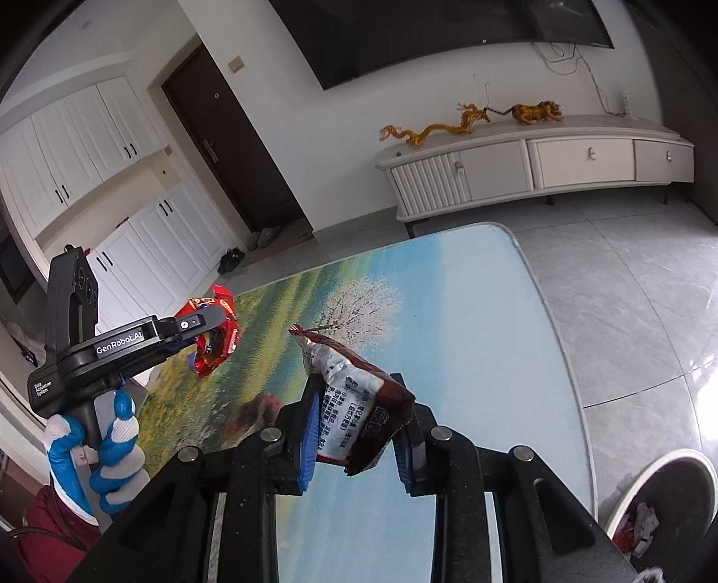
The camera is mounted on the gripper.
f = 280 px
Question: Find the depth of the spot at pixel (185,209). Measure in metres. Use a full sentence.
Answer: From where the picture was taken, the spot at pixel (185,209) is about 1.957m away.

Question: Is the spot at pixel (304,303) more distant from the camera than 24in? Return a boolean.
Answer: false

